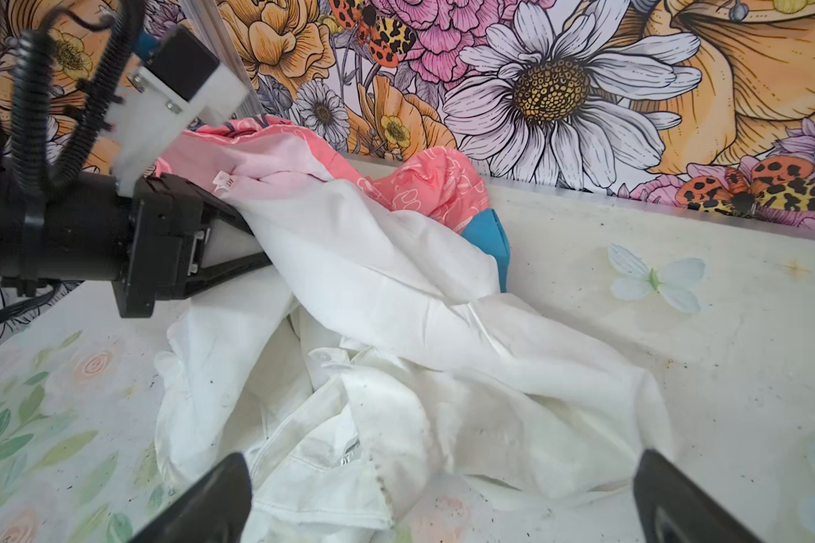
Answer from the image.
| the white cloth at pixel (423,379) fingertip range | 17.2 centimeters |
| the blue cloth at pixel (484,232) horizontal side vs hand | Right |
| the pink cloth at pixel (438,177) distance from fingertips | 44.8 centimeters |
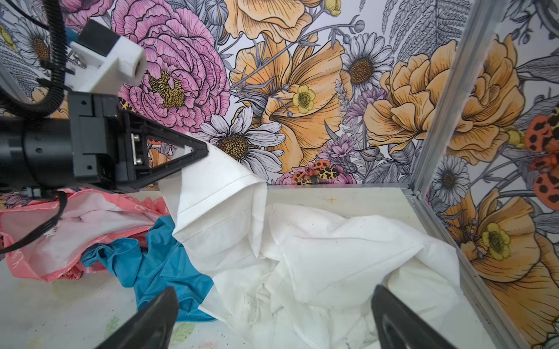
| the white cloth at pixel (295,267) fingertip range | 24.5 centimeters |
| the blue cloth at pixel (160,268) horizontal side vs hand | Left |
